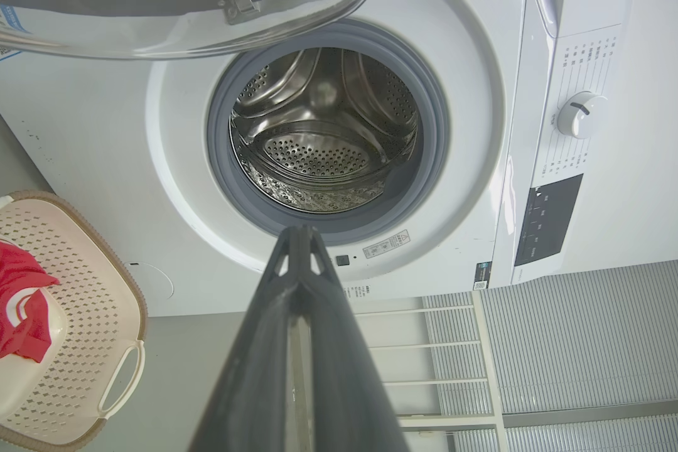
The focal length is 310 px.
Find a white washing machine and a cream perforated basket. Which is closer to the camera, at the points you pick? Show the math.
White washing machine: at (177, 159), depth ≈ 47.5 cm
Cream perforated basket: at (32, 402), depth ≈ 42.8 cm
Comparison: 42.8 < 47.5
Answer: cream perforated basket
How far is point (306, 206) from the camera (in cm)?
57.2
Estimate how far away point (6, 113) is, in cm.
44.4
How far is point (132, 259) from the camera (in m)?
0.59
